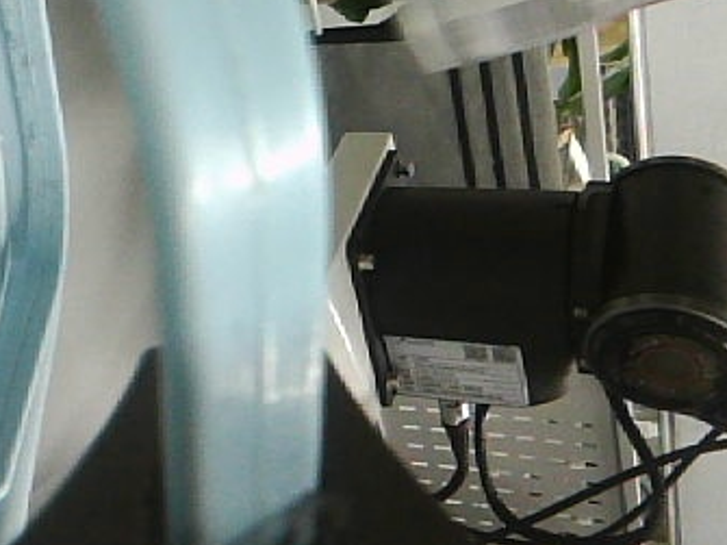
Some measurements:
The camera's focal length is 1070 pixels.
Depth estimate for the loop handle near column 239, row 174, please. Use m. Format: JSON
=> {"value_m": 0.072}
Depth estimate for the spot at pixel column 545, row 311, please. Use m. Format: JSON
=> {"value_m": 0.450}
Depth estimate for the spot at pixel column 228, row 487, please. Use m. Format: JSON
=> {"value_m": 0.082}
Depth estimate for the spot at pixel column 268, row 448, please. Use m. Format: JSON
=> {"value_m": 0.082}
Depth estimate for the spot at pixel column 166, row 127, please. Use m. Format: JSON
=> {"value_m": 0.070}
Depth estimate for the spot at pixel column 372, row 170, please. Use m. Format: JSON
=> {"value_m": 0.472}
